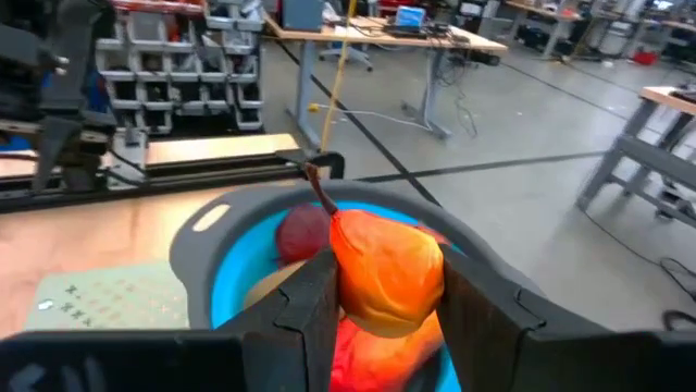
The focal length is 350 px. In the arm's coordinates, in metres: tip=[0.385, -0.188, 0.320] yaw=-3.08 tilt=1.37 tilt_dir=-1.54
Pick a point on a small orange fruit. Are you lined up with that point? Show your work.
Small orange fruit: at (385, 272)
Going straight down, the gripper lands at: (382, 255)
Offset right in the picture ≈ -0.003 m
Offset up in the picture ≈ -0.018 m
Picture right, in the arm's axes = (cos(yaw), sin(yaw)) = (cos(-3.08), sin(-3.08)) = (-0.998, -0.062)
Picture up, in the arm's axes = (-sin(yaw), cos(yaw)) = (0.062, -0.998)
Move = offset right × picture right + offset up × picture up = -0.003 × (-0.998, -0.062) + (-0.018) × (0.062, -0.998) = (0.002, 0.018) m
New position = tip + move = (0.385, -0.188) + (0.002, 0.018) = (0.387, -0.170) m
Length of the move = √(0.002² + 0.018²) = 0.018 m
Lined up (within 0.02 m)? 0.018 < 0.02, so yes
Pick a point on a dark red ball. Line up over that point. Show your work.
Dark red ball: at (301, 232)
Going straight down, the gripper lands at: (382, 255)
Offset right in the picture ≈ -0.033 m
Offset up in the picture ≈ 0.106 m
Picture right, in the arm's axes = (cos(yaw), sin(yaw)) = (cos(-3.08), sin(-3.08)) = (-0.998, -0.062)
Picture up, in the arm's axes = (-sin(yaw), cos(yaw)) = (0.062, -0.998)
Move = offset right × picture right + offset up × picture up = -0.033 × (-0.998, -0.062) + 0.106 × (0.062, -0.998) = (0.040, -0.104) m
New position = tip + move = (0.385, -0.188) + (0.040, -0.104) = (0.425, -0.292) m
Length of the move = √(0.040² + (-0.104)²) = 0.111 m
Lined up already (within 0.02 m)? 0.111 ≥ 0.02, so no
